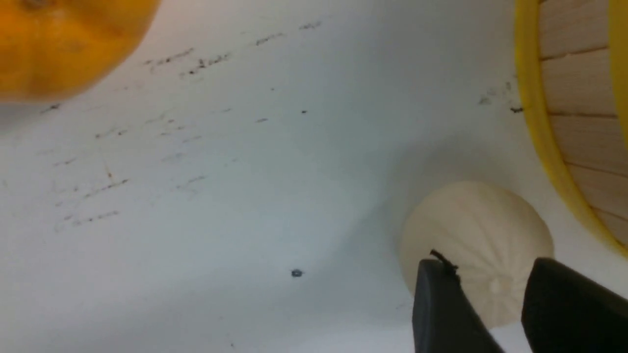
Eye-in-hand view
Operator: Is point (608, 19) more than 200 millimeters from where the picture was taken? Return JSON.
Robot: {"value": false}
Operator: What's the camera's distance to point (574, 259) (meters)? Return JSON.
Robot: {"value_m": 0.178}
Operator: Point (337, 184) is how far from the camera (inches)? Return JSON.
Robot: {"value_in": 6.7}
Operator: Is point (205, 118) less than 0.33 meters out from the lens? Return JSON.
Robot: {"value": true}
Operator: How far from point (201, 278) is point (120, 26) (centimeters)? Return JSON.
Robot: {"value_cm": 9.6}
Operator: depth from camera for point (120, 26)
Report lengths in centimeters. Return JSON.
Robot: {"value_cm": 12.2}
